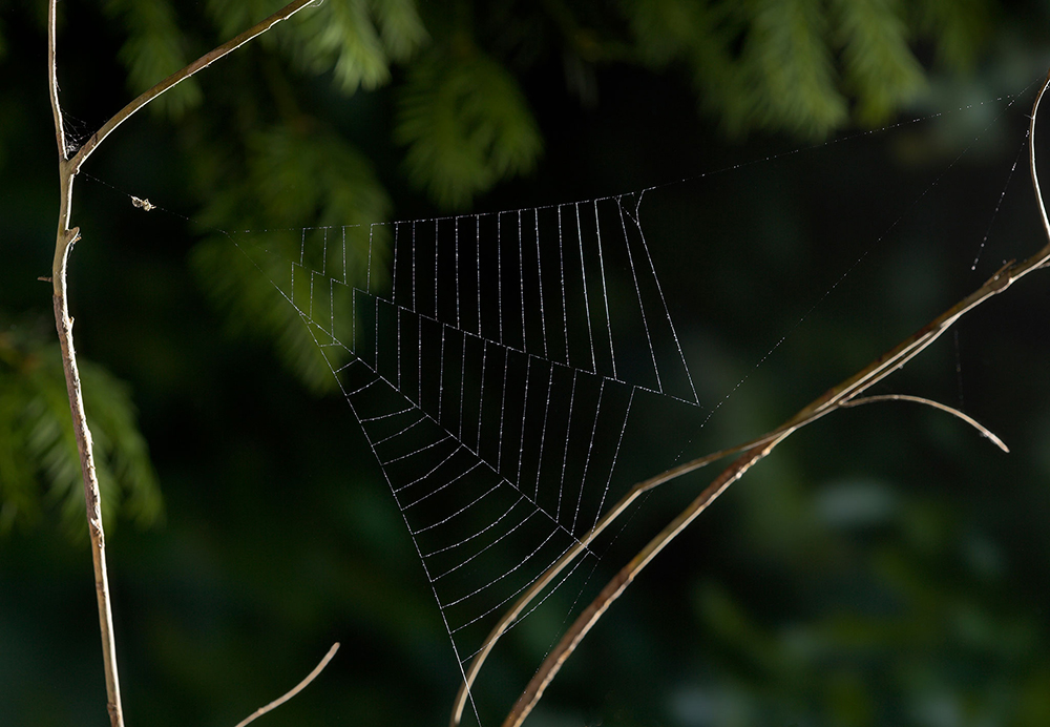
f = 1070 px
At what distance from the camera does the thin bare twig at [935, 404] appear (cm)? Answer in JSON.
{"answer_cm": 35.2}
